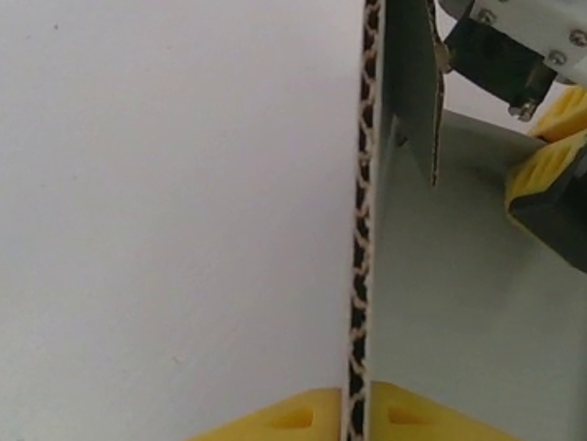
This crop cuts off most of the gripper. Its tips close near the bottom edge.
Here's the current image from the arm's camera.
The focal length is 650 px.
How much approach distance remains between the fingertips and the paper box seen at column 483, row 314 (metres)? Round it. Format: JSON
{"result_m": 0.12}
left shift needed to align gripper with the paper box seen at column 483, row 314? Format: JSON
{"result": false}
